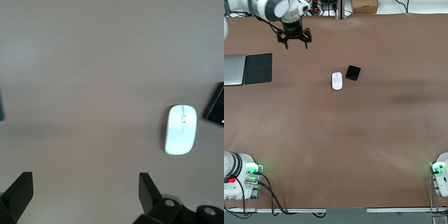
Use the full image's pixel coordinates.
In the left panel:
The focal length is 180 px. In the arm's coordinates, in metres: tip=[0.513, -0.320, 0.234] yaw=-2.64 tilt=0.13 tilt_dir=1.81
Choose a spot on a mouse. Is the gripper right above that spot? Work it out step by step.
Mouse: at (180, 129)
Where the gripper would land: (96, 119)
Offset right in the image ~ 0.177 m
Offset up in the image ~ -0.018 m
Image right, in the arm's axes = (cos(yaw), sin(yaw)) = (cos(-2.64), sin(-2.64)) = (-0.877, -0.481)
Image up, in the arm's axes = (-sin(yaw), cos(yaw)) = (0.481, -0.877)
Move = offset right * image right + offset up * image up = 0.177 * (-0.877, -0.481) + (-0.018) * (0.481, -0.877) = (-0.164, -0.069) m
Goal = tip + move = (0.513, -0.320) + (-0.164, -0.069) = (0.349, -0.389) m
Length of the move = sqrt((-0.164)**2 + (-0.069)**2) = 0.178 m
Lined up (within 0.02 m)? 0.178 >= 0.02, so no
